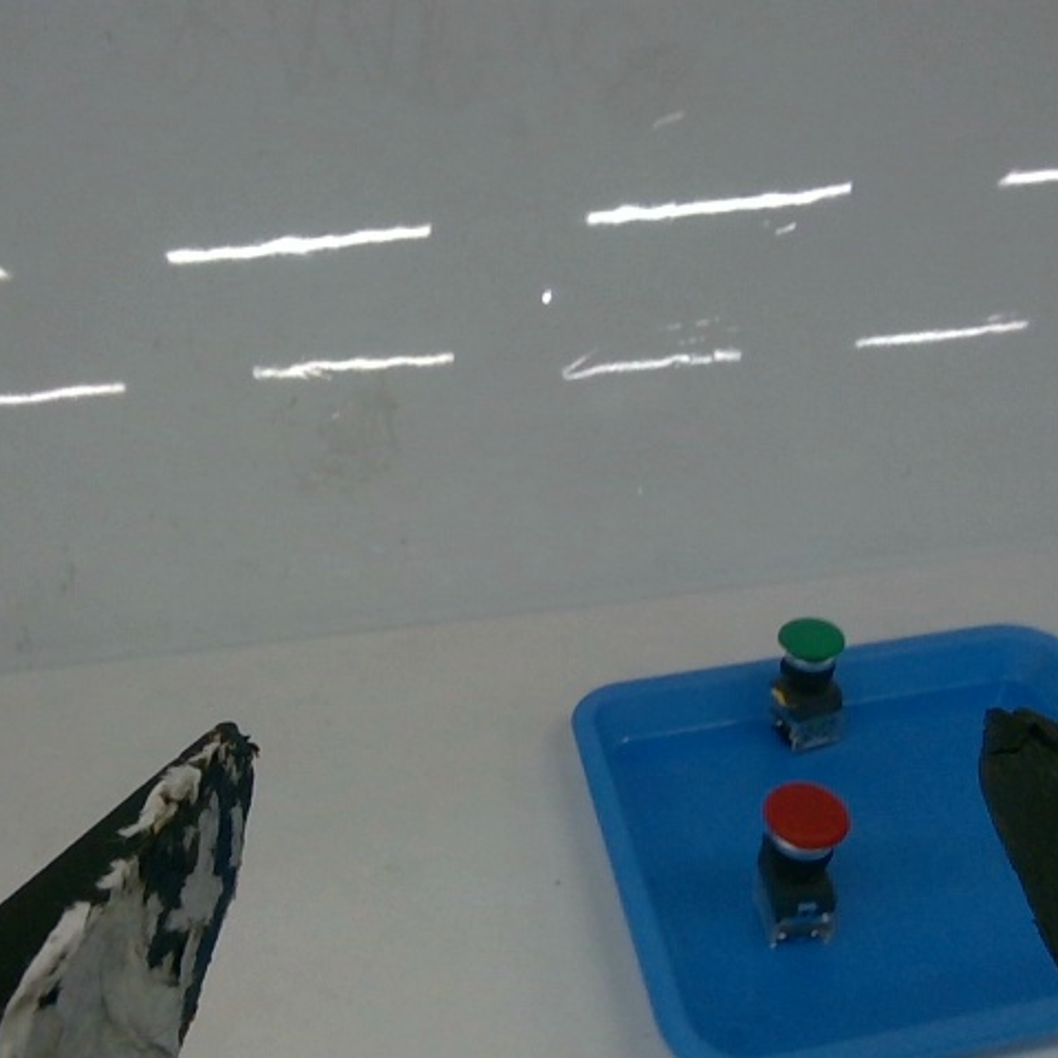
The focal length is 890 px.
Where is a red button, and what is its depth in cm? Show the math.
Location: (807, 821)
Edge pixels: (764, 809), (850, 828)
Apparent size = √((850 − 764)² + (828 − 809)²) = 88 px
True size ≈ 3.7 cm
Depth = focal length × true size / apparent size = 890 × 3.7 / 88 = 37.4 cm
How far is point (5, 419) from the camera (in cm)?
66.2
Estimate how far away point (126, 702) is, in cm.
63.5
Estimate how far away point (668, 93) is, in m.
0.651
